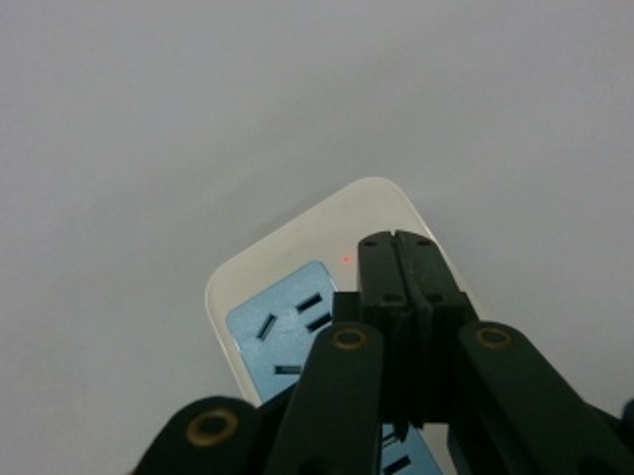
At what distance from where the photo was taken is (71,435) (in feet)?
0.560

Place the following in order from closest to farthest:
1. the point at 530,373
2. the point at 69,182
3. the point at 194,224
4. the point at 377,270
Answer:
1. the point at 530,373
2. the point at 377,270
3. the point at 194,224
4. the point at 69,182

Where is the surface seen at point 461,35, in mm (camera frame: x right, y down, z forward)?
(57, -80, 167)

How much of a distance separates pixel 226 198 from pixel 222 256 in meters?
0.024

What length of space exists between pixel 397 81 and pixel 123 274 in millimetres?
133

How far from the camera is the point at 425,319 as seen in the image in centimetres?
7.6

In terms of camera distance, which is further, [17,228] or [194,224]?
[17,228]

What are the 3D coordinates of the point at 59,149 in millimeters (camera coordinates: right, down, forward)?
(-116, -40, 209)

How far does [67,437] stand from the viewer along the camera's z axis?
17.1cm

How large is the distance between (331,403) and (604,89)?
15.4cm

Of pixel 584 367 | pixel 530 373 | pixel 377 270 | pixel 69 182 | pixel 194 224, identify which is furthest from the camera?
pixel 69 182

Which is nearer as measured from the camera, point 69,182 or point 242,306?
point 242,306

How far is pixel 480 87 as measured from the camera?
15.9 cm

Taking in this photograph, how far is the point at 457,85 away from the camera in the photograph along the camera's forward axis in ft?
0.532

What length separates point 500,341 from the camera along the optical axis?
6.9 centimetres

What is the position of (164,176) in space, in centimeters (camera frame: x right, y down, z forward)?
(-6.3, -2.6, 18.9)

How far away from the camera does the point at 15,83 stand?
228 mm

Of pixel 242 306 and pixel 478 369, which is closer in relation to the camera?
pixel 478 369

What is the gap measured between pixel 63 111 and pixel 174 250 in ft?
0.314

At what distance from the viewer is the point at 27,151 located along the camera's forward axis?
21.4 cm

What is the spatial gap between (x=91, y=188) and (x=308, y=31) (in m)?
0.116

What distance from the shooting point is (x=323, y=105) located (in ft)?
0.579

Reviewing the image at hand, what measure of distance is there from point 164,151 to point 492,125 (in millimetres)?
134
